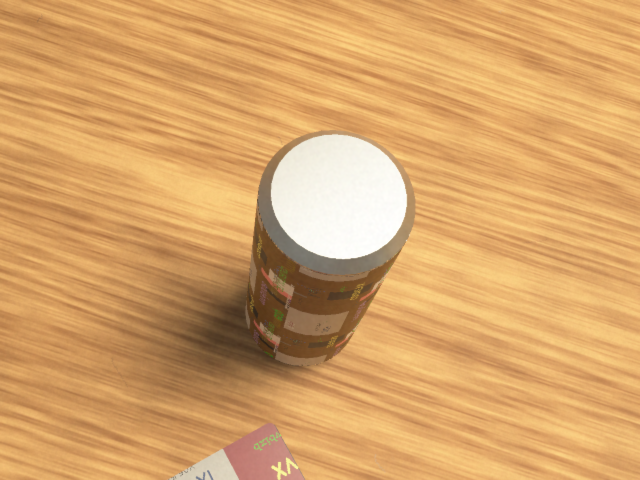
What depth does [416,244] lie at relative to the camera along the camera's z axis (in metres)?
0.412

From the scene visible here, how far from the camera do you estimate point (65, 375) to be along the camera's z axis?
367 millimetres

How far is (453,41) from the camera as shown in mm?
462

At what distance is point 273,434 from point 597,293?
7.03 inches

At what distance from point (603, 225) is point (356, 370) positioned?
0.155 m

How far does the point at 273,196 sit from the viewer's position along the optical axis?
0.265 m

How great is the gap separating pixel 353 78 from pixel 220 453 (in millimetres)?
210

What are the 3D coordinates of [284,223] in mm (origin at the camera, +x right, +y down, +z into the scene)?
(-11, -5, 261)

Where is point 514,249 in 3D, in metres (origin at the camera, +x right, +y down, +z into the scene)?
(0.099, 0.005, 0.417)

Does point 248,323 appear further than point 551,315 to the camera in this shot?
No

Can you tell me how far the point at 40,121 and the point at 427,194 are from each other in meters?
0.201

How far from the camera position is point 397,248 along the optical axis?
266 mm

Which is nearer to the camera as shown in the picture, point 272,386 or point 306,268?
point 306,268

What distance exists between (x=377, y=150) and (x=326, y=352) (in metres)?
0.117

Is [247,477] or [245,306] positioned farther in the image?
[245,306]

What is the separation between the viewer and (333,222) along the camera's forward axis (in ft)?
0.865

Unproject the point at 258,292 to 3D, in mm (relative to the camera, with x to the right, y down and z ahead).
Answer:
(-24, 21, 320)

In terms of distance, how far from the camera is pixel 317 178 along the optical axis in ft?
0.882

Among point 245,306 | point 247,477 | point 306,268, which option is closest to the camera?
point 306,268

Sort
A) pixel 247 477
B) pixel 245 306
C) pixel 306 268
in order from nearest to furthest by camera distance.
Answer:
pixel 306 268 < pixel 247 477 < pixel 245 306

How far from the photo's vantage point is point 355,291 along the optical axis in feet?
0.923

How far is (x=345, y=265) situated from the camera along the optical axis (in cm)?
26.0

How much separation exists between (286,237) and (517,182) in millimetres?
209
